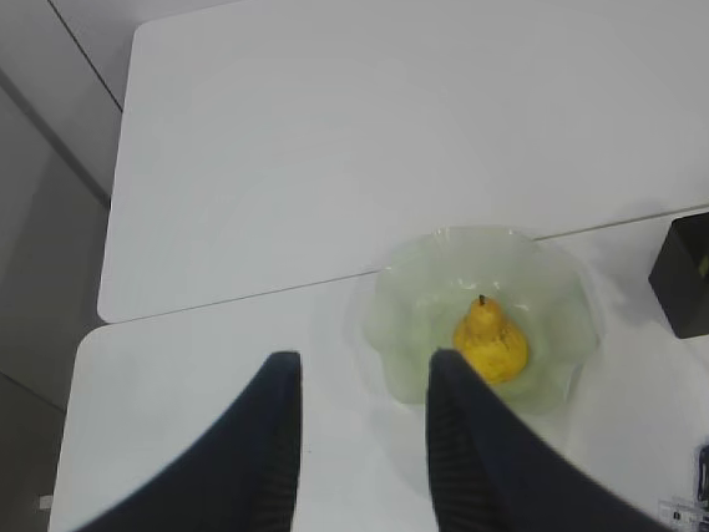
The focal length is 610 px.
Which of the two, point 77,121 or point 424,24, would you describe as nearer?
point 424,24

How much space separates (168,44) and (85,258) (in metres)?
0.608

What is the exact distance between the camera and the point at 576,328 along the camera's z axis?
58.8cm

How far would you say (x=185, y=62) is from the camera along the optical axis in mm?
990

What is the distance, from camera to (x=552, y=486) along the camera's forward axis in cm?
7.5

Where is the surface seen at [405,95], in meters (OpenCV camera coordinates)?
(0.073, -0.243, 0.860)

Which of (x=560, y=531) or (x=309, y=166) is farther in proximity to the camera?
(x=309, y=166)

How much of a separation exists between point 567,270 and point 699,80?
1.224 feet

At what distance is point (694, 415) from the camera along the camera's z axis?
571 mm

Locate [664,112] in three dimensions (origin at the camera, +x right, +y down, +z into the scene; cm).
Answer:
(38.6, -19.1, 76.3)

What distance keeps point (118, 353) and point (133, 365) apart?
1.12 inches

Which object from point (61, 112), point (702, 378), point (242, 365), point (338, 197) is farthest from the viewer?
point (61, 112)

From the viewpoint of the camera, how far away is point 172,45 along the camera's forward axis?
102.2cm

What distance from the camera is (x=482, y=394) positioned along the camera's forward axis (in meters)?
0.100

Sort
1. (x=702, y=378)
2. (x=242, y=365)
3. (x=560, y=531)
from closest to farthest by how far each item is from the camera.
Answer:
(x=560, y=531), (x=702, y=378), (x=242, y=365)

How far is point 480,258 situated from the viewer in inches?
26.19

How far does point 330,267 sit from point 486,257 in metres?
0.183

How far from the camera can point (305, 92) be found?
90.0cm

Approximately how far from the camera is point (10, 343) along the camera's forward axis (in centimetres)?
121.4

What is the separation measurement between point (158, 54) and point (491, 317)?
0.755m

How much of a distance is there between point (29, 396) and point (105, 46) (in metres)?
0.727

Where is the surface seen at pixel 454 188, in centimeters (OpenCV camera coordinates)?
(12.4, -9.6, 75.9)

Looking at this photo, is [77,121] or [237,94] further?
[77,121]
